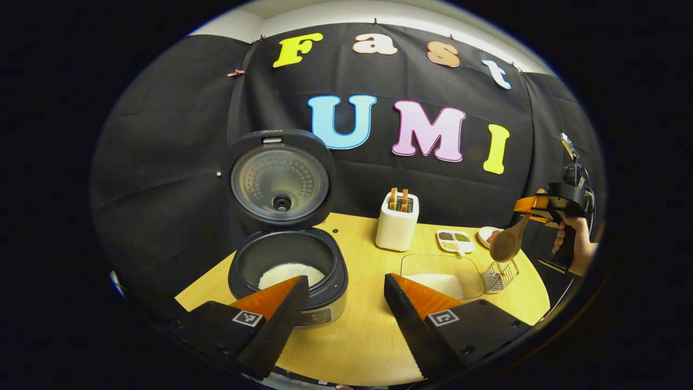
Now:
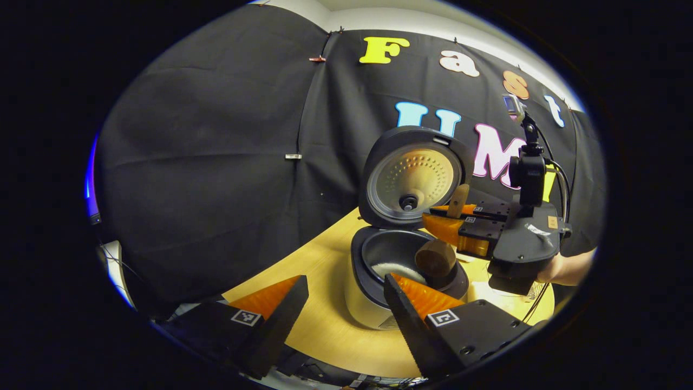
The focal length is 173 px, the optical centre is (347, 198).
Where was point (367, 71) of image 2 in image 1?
[280, 75]
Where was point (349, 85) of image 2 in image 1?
[264, 92]
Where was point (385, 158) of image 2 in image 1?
[235, 168]
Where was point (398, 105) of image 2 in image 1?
[310, 101]
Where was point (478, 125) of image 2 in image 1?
[398, 103]
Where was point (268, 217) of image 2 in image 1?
[216, 232]
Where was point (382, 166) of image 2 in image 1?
[236, 174]
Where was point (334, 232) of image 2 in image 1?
hidden
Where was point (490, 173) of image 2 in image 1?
[420, 149]
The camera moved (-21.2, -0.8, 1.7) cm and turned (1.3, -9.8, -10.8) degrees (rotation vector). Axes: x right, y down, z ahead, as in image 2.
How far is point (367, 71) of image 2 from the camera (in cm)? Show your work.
Match in image 1: (280, 75)
Lens distortion: too large to triangulate
Depth ≈ 70.8 cm
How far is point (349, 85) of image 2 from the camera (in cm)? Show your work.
Match in image 1: (264, 92)
Lens distortion: too large to triangulate
Depth ≈ 76.6 cm
